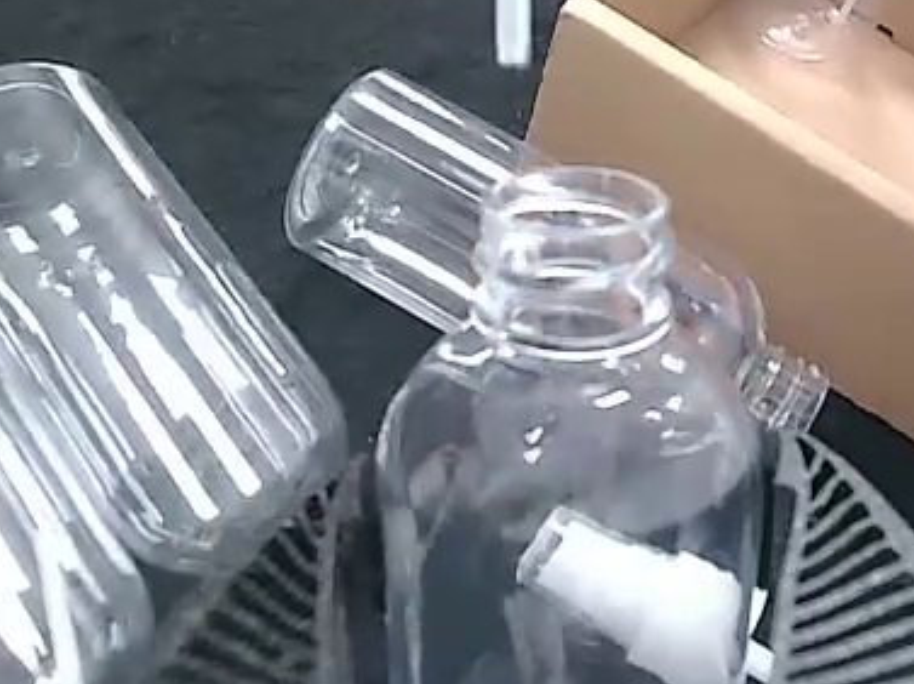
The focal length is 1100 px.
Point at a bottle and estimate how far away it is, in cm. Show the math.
Position in the image: (568, 466)
Edge pixels: (384, 532), (757, 532)
Size in the image = 757 − 384 = 373 px
Physical size ≈ 4.0 cm
Distance from the camera = focal length × physical size ÷ size in the image = 1100 × 4.0 ÷ 373 = 11.8 cm
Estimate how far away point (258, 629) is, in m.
0.100
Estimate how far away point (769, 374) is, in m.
0.223
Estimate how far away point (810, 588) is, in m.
0.100
